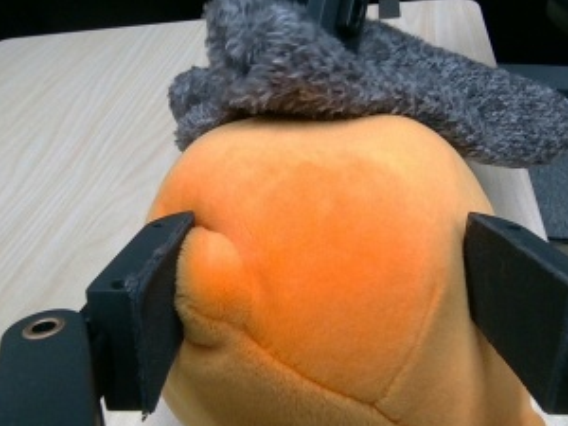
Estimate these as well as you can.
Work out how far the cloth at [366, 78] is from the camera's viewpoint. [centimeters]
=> 11.9 centimeters.
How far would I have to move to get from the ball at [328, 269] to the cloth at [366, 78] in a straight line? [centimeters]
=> 6.6 centimeters.
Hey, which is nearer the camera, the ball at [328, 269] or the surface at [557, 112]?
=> The ball at [328, 269].
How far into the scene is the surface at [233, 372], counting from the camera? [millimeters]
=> 78 millimeters.
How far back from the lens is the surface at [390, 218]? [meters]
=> 0.081 meters.
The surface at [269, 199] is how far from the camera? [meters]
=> 0.083 meters.
